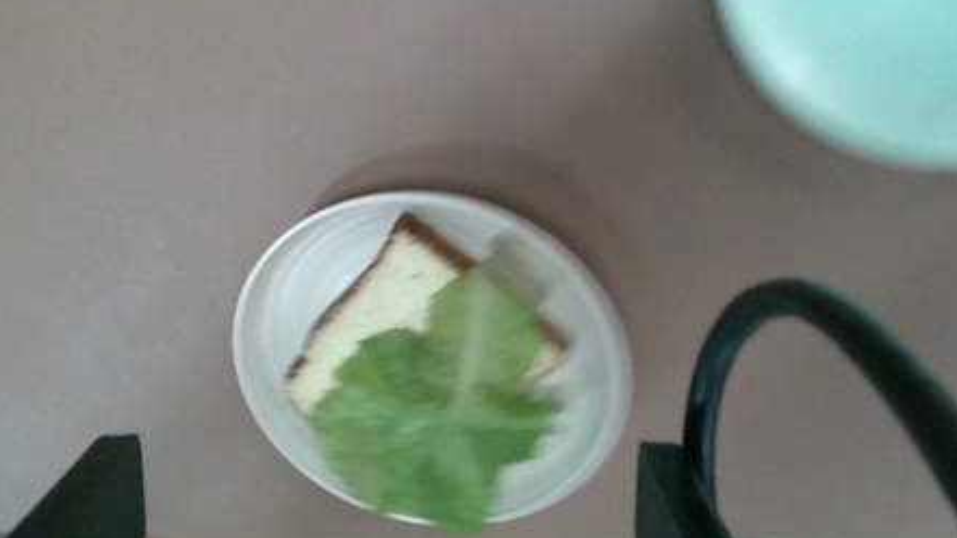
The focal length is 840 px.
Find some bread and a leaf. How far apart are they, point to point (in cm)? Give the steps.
Bread: pixel (415, 263), depth ≈ 40.4 cm
Leaf: pixel (430, 411), depth ≈ 43.1 cm
Offset across the image ≈ 8.0 cm
Depth offset = 43.1 - 40.4 = 2.7 cm
Straight-line distance = √(offset across the image² + depth offset²) = √(8.0² + 2.7²) = 8.4 cm
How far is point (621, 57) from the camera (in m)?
0.366
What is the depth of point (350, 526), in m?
0.501
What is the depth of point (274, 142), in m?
0.412
